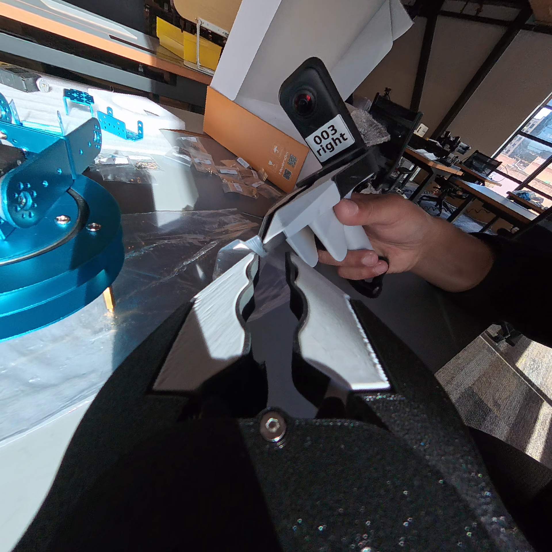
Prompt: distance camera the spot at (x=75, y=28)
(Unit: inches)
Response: 31.3 inches

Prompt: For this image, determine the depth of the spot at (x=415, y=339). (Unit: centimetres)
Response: 27.2 centimetres

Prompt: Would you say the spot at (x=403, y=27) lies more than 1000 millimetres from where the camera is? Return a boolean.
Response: False

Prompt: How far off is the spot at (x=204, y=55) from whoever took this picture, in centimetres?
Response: 115.6 centimetres

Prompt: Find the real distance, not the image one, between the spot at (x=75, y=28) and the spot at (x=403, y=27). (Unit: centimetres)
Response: 105.6 centimetres

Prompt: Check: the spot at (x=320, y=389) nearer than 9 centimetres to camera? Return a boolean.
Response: True

